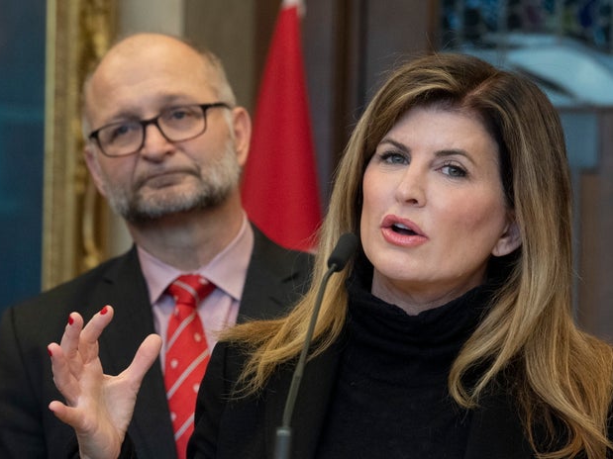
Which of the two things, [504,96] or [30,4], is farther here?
[30,4]

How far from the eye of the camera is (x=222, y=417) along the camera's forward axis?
13.0 feet

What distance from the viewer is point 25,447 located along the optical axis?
4.73m

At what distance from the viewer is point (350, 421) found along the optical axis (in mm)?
3871

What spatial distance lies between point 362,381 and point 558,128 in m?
0.59

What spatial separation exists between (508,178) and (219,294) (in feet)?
4.21

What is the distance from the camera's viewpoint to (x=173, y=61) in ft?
17.5

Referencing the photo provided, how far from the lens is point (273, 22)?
22.6 feet

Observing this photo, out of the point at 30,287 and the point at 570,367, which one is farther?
the point at 30,287

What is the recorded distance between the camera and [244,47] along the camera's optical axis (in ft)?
22.2

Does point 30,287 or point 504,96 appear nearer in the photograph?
point 504,96

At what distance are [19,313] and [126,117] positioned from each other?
21.2 inches

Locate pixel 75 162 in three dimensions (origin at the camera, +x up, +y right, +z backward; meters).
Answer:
(0.18, -0.63, -5.99)

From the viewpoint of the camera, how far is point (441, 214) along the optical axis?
150 inches

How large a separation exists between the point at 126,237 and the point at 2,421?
1.65 meters

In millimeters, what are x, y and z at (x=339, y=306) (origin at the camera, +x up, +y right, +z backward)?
(-145, 62, -4133)

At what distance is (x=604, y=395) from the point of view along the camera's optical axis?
12.4 ft

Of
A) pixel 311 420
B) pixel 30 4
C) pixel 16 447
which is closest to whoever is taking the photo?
pixel 311 420

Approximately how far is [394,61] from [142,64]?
150cm

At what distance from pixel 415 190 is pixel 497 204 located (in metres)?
0.25

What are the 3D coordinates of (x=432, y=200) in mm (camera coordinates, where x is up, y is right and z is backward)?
(51, 218, -3796)

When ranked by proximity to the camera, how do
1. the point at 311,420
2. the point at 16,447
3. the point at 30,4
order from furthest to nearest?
the point at 30,4 → the point at 16,447 → the point at 311,420

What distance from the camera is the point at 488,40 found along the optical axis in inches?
260
